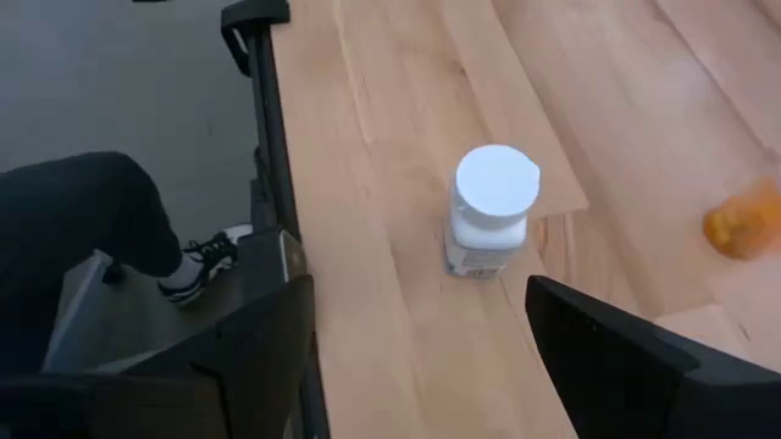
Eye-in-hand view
How far must I translate sideways so my jaws align with the white medicine bottle seen at (494, 190)? Answer: Right: 3.7 centimetres
Work out how far left or right the orange bottle seen at (741, 224) is from the claw. Answer: Right: 19.7 centimetres
Guess how far the white medicine bottle seen at (494, 190) is from the lens. Answer: 18.1 centimetres
